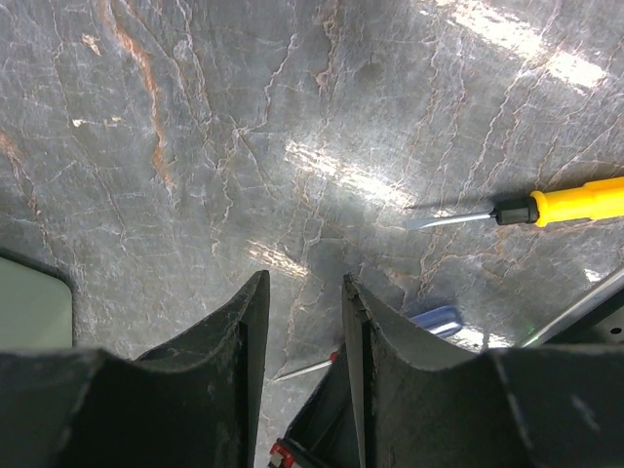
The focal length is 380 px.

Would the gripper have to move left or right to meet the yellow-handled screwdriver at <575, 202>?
right

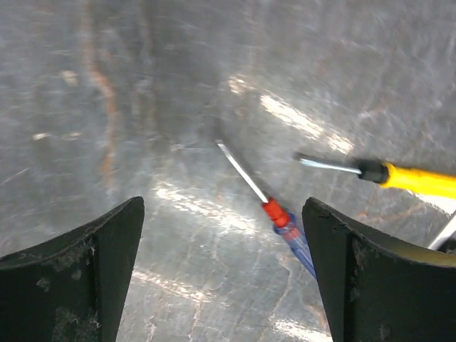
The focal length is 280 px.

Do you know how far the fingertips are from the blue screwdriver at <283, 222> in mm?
82mm

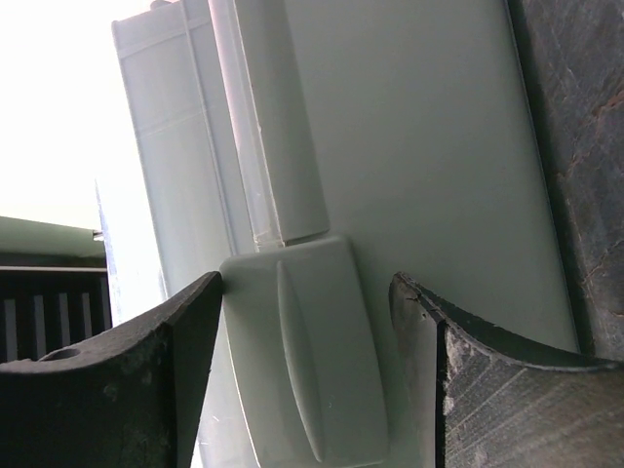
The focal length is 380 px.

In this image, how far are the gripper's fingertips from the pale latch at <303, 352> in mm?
27mm

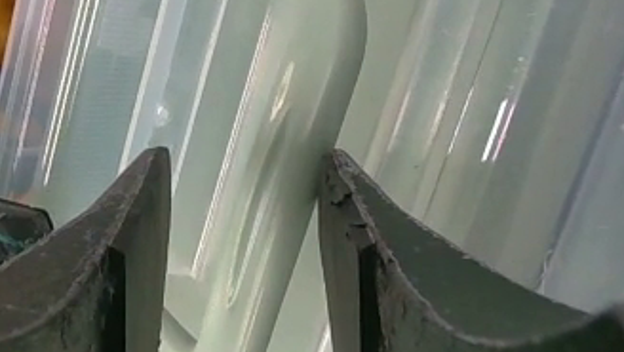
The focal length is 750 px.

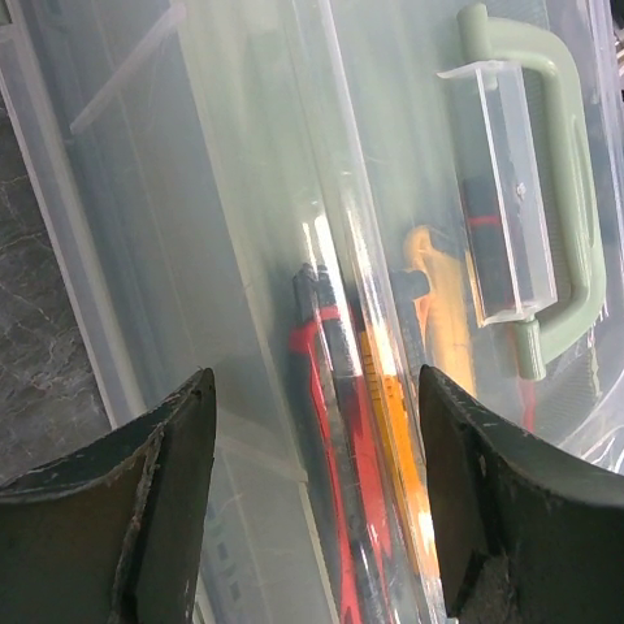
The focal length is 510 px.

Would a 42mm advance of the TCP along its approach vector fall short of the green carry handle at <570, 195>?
yes

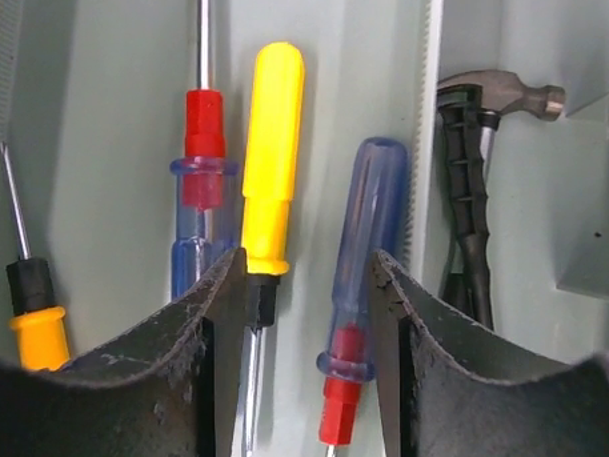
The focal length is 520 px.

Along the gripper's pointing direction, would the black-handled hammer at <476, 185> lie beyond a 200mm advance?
no

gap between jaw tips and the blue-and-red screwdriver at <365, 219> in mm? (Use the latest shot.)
34mm

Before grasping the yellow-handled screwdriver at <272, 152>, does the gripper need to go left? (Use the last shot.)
yes

